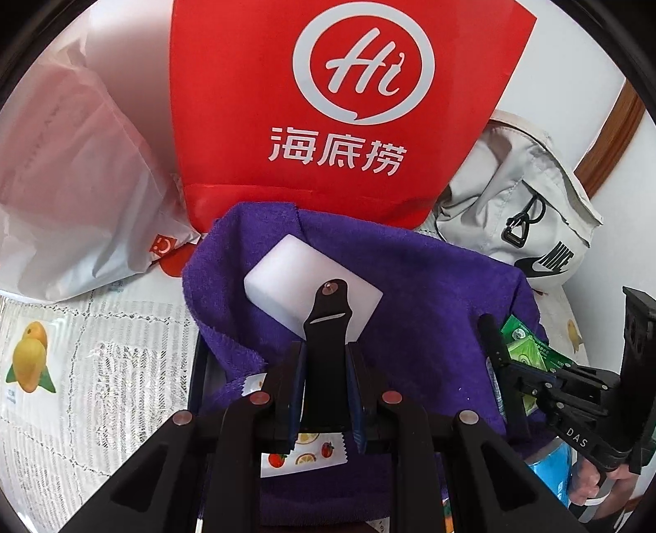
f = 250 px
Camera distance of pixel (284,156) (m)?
~0.16 m
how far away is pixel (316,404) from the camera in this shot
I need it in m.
~0.10 m
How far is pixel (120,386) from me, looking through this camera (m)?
~0.11 m
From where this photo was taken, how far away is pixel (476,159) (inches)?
~8 in
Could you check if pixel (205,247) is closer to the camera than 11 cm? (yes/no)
No
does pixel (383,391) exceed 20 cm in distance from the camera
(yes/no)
No
